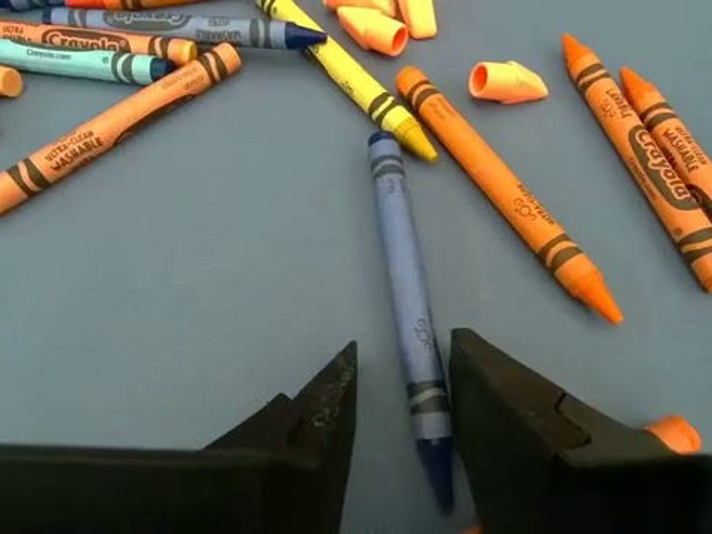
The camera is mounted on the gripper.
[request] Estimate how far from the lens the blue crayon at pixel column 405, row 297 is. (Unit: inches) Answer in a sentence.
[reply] The blue crayon at pixel column 405, row 297 sits about 4.5 in away.
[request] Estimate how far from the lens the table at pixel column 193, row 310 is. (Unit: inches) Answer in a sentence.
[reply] The table at pixel column 193, row 310 sits about 4.5 in away.
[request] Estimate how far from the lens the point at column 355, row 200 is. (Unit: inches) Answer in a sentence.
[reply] The point at column 355, row 200 sits about 5.1 in away.
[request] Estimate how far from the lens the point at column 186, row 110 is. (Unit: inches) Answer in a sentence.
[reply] The point at column 186, row 110 sits about 5.7 in away.
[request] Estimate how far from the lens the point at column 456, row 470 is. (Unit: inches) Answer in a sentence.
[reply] The point at column 456, row 470 sits about 3.9 in away.
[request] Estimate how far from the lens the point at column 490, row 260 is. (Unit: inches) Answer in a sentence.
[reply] The point at column 490, row 260 sits about 4.8 in away.
